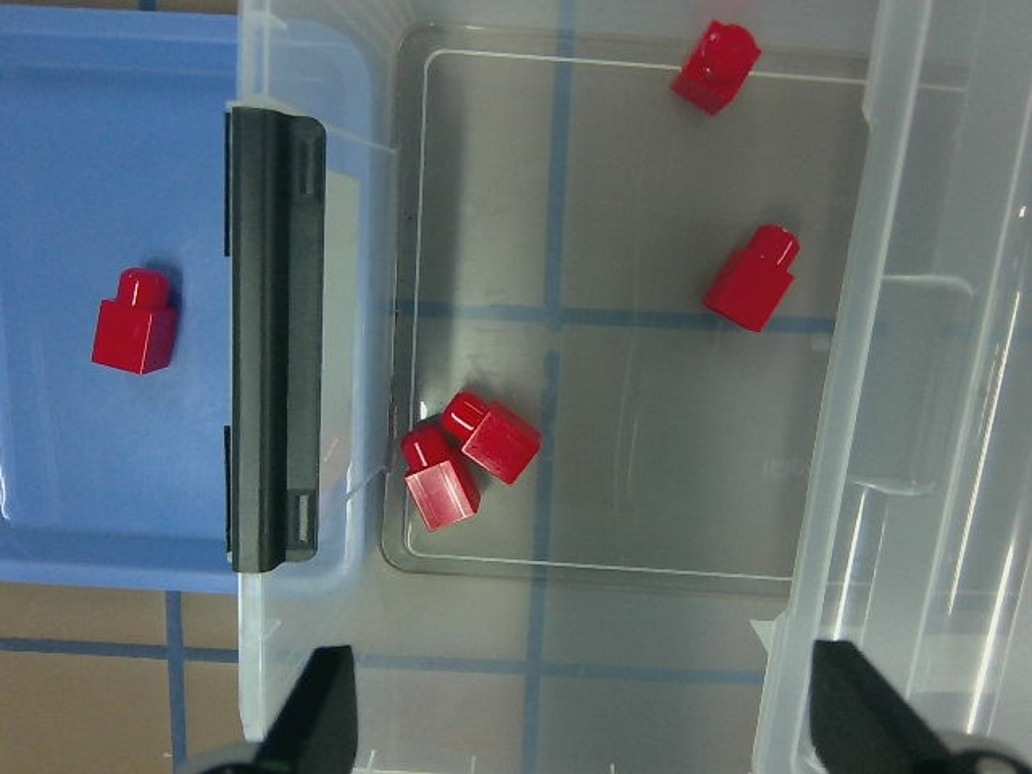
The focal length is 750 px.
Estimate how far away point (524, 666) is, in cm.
49.5
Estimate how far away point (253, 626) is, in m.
0.31
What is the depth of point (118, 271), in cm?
45.1
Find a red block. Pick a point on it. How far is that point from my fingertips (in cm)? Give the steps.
Where the fingertips would meet: pixel (578, 658), depth ≈ 16.0 cm
Red block: pixel (134, 339), depth ≈ 42.7 cm
Forward = object depth − fingertip depth = 42.7 − 16.0 = 26.7 cm
Right of the fingertips ≈ -23.3 cm
Down from the fingertips ≈ -8.6 cm
Total distance = √(forward² + right² + down²) = √(26.7² + (-23.3)² + (-8.6)²) = 36.5 cm
